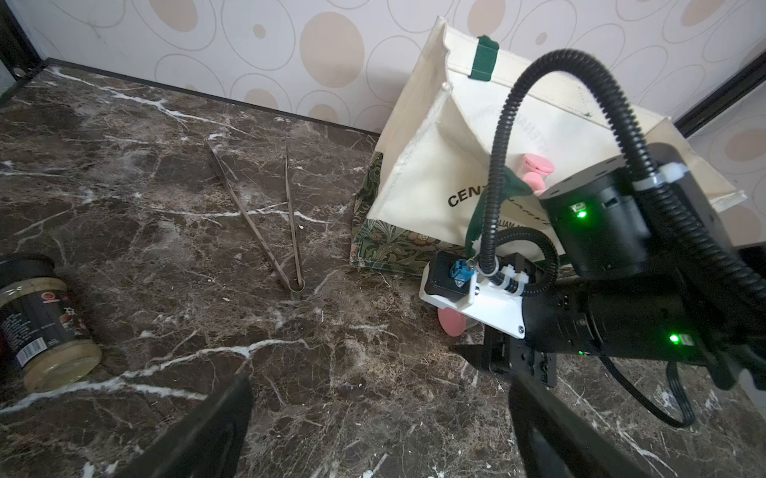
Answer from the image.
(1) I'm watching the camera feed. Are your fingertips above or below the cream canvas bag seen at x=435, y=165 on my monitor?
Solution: below
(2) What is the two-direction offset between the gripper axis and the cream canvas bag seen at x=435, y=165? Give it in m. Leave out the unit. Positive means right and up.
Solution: (0.050, 0.034)
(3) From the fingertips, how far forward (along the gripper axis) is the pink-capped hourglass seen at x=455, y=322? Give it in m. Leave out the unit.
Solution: 0.183
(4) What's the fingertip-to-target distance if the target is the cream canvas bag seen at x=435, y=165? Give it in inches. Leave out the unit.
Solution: 7.4
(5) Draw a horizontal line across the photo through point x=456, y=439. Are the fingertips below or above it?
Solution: above
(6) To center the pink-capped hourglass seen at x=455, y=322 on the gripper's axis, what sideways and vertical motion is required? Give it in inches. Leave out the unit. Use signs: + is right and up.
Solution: (3.6, -5.6)
